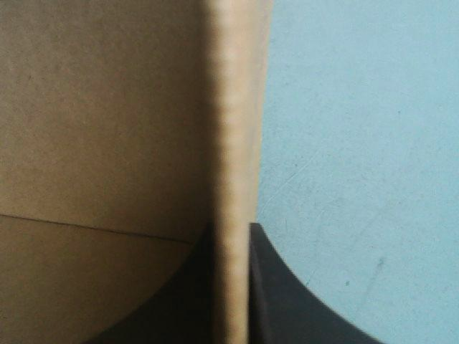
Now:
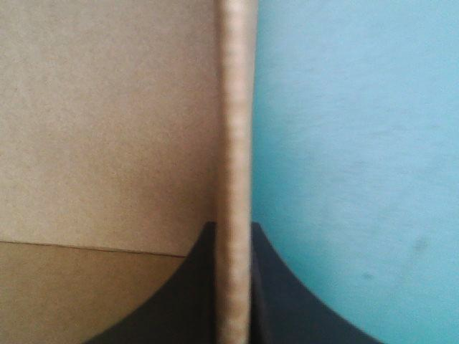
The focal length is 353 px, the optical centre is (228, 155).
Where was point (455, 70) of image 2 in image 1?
[416, 148]
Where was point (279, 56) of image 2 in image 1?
[309, 120]
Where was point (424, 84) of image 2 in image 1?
[398, 154]
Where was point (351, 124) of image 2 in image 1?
[351, 173]
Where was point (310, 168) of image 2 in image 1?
[321, 199]
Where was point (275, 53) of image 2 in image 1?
[307, 118]
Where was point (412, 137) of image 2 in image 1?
[389, 188]
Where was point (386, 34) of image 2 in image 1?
[377, 119]
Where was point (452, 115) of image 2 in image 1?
[413, 177]
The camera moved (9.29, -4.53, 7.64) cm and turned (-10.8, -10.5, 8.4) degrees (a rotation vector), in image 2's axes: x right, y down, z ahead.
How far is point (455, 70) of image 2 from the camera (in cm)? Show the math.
Same point in image 1: (416, 148)
Lens distortion: small
Without the rotation = (416, 148) rotated by (10.8, 10.5, -8.4) degrees = (508, 37)
Disparity in x = 508 - 455 = 53 px
Pixels from centre = 508 - 228 = 280 px
Depth = (focal length * move right - pixels from centre * move ahead) / disparity = (353 * 9.29 - 280 * 7.64) / 53 = (3279.37 - 2139.2) / 53 = 1140.17 / 53 = 21.5 cm
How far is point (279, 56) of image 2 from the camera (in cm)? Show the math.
Same point in image 1: (309, 120)
Lens distortion: small
Without the rotation = (309, 120) rotated by (10.8, 10.5, -8.4) degrees = (374, 28)
Disparity in x = 374 - 279 = 95 px
Pixels from centre = 374 - 228 = 146 px
Depth = (focal length * move right - pixels from centre * move ahead) / disparity = (353 * 9.29 - 146 * 7.64) / 95 = (3279.37 - 1115.44) / 95 = 2163.93 / 95 = 22.8 cm
